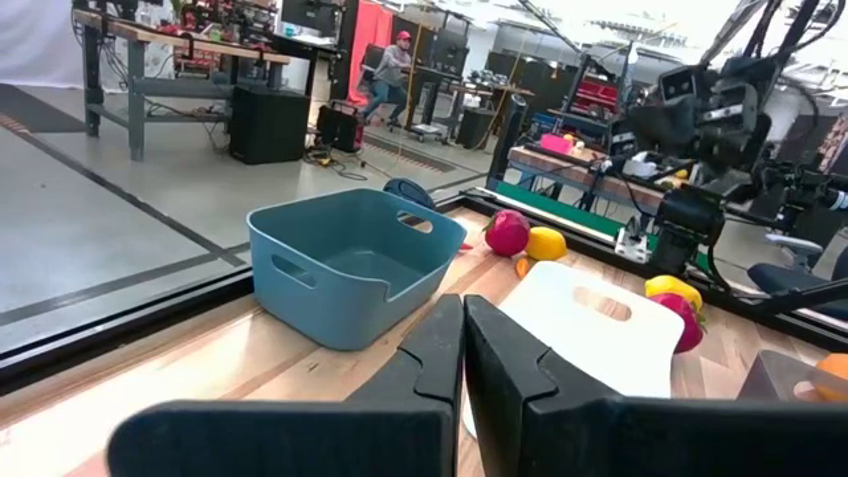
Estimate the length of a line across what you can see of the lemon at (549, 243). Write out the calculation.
True size ≈ 5.6 cm
Opposite edges: (528, 243), (565, 243)
Apparent size = 565 - 528 = 37 px
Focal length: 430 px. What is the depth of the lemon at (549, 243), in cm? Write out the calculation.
Depth = focal length · true size / apparent size = 430 · 5.6 / 37 = 65.1 cm
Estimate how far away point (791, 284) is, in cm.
204.3
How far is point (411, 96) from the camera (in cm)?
469.5
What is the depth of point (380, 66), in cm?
430.9
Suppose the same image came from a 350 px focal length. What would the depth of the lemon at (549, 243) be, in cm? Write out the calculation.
Depth = focal length · true size / apparent size = 350 · 5.6 / 37 = 53.0 cm
